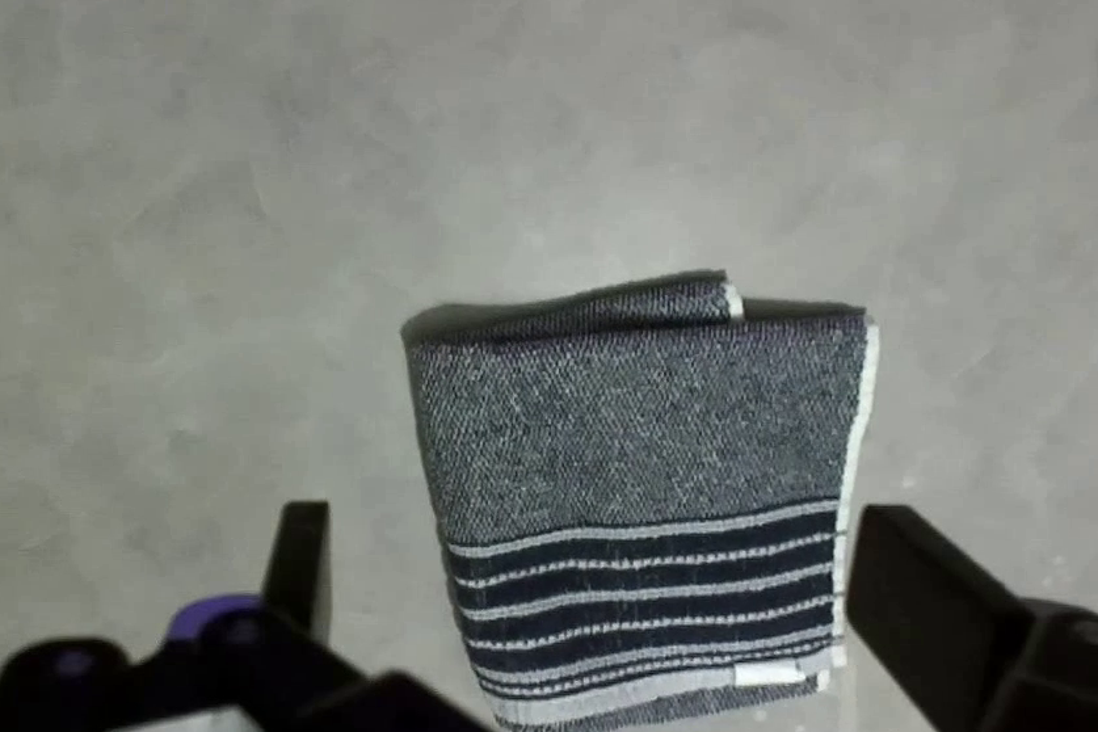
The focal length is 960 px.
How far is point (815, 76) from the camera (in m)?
0.484
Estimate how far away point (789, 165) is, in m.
0.499
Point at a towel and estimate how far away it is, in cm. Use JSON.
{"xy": [642, 421], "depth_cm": 51.2}
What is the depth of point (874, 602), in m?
0.156
